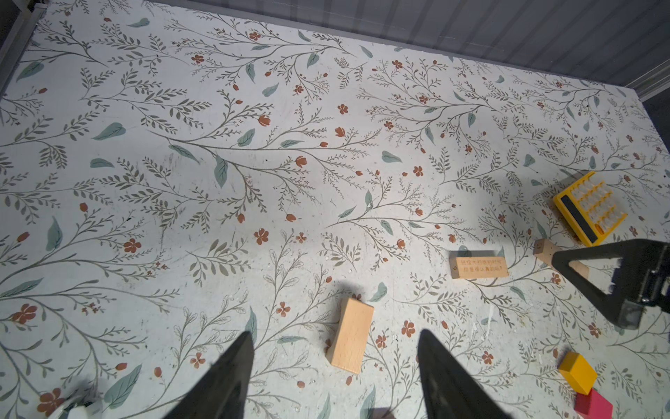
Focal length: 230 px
What's the z-distance of pixel <231, 155> from the camera?
A) 29.7 cm
B) 51.6 cm
A
What's the z-distance of pixel <518, 209> from the camera?
A) 21.0 cm
B) 63.2 cm
C) 36.5 cm
D) 12.1 cm
C
What's the z-distance of pixel <565, 323> from the camera?
A) 31.9 cm
B) 7.4 cm
C) 12.0 cm
D) 19.6 cm
A
What's the z-distance of pixel <314, 375> from the camera?
A) 24.1 cm
B) 43.8 cm
A
What's the z-distance of pixel <379, 185> from the camera?
A) 32.7 cm
B) 65.3 cm
C) 46.2 cm
A
What's the z-distance of pixel <494, 89> from the camera?
A) 92.9 cm
B) 30.8 cm
C) 44.5 cm
D) 64.3 cm
C
